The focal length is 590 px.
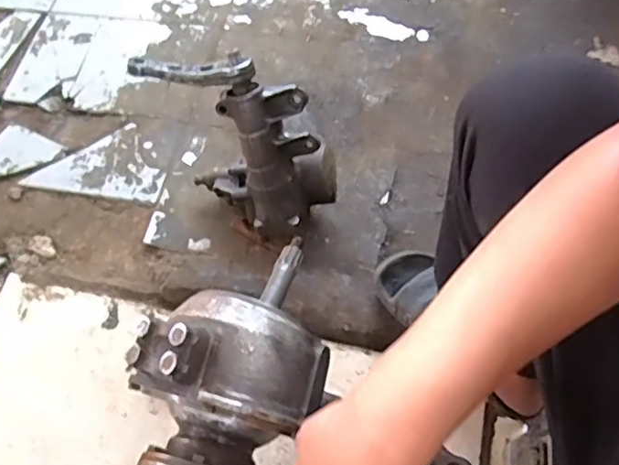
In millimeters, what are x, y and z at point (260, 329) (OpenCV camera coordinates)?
(-45, 89, 539)

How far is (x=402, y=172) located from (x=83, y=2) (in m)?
0.763

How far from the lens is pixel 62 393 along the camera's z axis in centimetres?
87.7

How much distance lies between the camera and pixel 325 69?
115.1cm

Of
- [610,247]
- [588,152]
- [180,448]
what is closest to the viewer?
[610,247]

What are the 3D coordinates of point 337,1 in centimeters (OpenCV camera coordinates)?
(5.9, -48.1, 124.8)

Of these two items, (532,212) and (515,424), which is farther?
(515,424)

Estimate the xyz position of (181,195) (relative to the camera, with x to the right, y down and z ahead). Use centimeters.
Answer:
(-22.3, -6.4, 102.8)

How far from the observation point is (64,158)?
107.1 centimetres

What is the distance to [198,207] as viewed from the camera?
1016 mm

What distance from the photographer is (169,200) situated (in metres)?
1.024

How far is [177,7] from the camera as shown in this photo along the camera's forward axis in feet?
4.069

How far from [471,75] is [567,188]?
820 mm

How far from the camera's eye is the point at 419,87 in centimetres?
113.4

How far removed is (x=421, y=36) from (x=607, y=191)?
0.928 meters

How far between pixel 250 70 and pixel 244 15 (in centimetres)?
49.4

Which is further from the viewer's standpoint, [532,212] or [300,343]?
[300,343]

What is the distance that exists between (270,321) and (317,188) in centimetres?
40.9

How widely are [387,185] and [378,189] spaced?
0.018m

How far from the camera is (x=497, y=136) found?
49.1 centimetres

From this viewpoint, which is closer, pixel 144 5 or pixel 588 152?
pixel 588 152

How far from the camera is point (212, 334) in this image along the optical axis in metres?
0.524

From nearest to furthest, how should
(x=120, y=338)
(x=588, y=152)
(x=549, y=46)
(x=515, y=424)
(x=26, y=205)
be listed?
1. (x=588, y=152)
2. (x=515, y=424)
3. (x=120, y=338)
4. (x=26, y=205)
5. (x=549, y=46)
